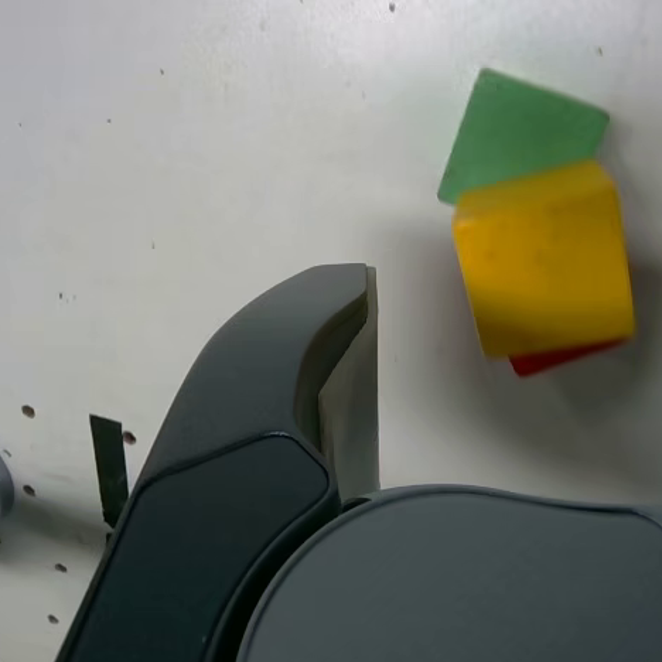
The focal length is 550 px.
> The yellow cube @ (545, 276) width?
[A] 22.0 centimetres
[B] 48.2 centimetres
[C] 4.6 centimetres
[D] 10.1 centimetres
C
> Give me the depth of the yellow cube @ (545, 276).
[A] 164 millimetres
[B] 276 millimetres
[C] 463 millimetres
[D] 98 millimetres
A
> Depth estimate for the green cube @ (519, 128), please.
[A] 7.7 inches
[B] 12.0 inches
A
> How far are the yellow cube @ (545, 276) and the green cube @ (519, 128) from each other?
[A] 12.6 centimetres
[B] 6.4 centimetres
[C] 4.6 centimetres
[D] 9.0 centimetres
B
